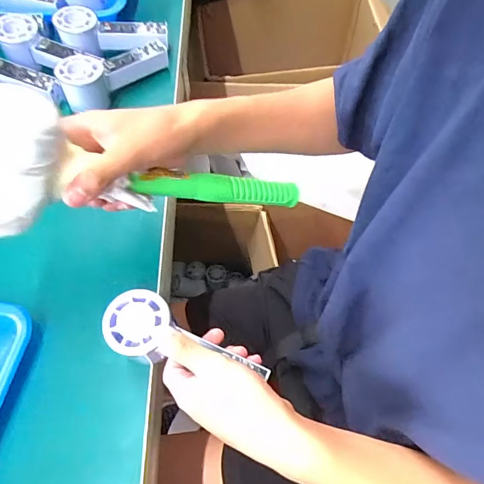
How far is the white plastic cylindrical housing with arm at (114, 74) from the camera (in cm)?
52.5
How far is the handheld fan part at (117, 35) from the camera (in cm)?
55.7
